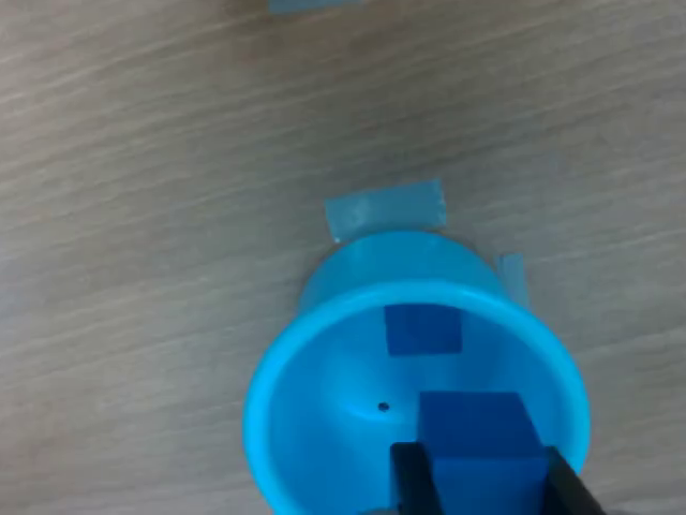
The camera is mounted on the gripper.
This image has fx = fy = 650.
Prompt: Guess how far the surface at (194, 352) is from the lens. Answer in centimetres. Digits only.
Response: 26.9

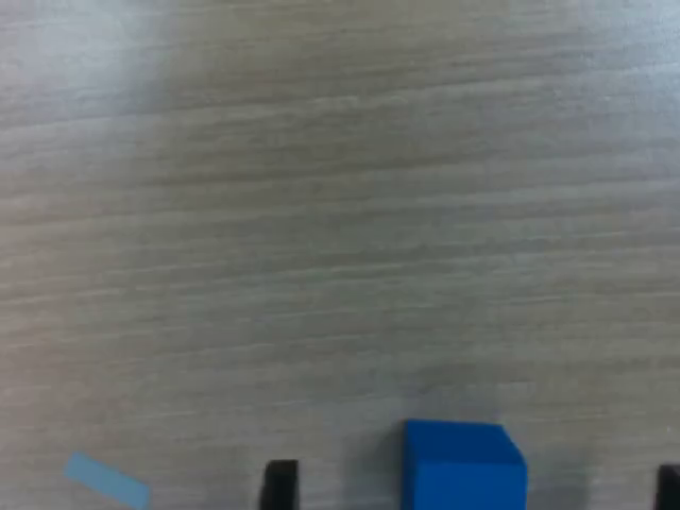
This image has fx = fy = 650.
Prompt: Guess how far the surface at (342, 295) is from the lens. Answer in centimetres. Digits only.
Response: 16.6

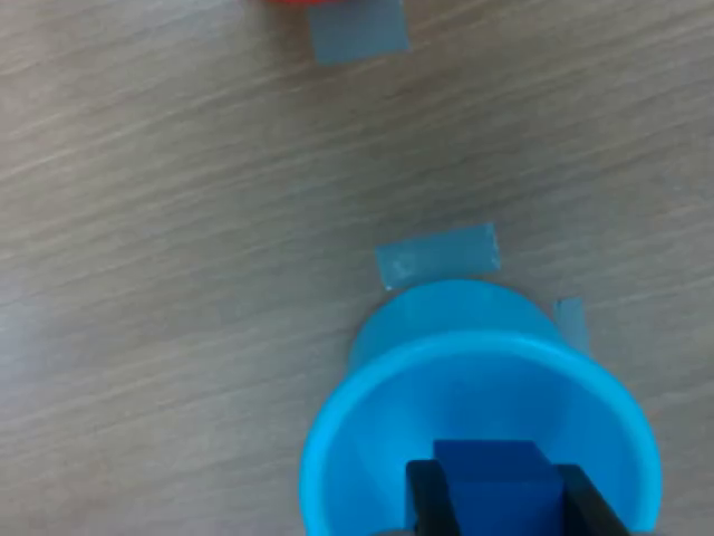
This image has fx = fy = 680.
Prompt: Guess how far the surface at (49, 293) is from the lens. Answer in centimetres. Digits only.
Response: 26.3

